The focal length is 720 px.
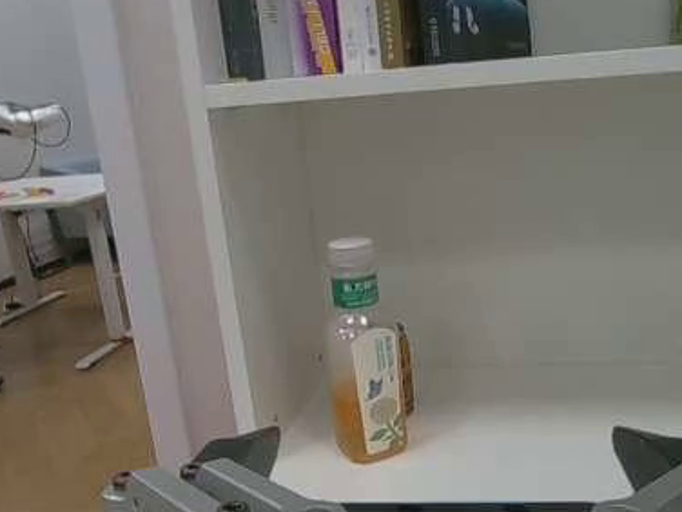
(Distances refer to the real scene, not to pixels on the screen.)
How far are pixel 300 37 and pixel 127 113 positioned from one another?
0.324 metres

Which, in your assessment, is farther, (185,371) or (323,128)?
(185,371)

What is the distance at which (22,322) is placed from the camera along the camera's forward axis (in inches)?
153.75

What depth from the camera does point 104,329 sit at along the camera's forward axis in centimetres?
364.3

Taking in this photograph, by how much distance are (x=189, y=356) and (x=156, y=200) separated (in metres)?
0.201

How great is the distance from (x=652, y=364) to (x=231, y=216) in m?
0.488

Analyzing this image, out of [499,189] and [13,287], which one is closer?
[499,189]

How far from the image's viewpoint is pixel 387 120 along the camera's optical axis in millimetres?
778

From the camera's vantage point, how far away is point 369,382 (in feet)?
2.018

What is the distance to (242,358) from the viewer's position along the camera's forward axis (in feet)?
2.007

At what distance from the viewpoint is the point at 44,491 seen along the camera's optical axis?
2.152 m

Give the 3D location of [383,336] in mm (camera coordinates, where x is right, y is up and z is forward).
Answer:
(37, -68, 598)

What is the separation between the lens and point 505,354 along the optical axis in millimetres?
807

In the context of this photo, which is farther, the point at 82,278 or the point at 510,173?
the point at 82,278

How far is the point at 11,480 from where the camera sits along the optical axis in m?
2.241

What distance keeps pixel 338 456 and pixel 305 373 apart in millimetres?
144

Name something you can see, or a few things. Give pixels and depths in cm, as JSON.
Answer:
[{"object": "small orange-liquid bottle", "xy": [367, 378], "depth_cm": 61.3}]

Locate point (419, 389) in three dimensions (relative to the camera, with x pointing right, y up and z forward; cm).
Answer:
(8.8, -14.6, 77.5)
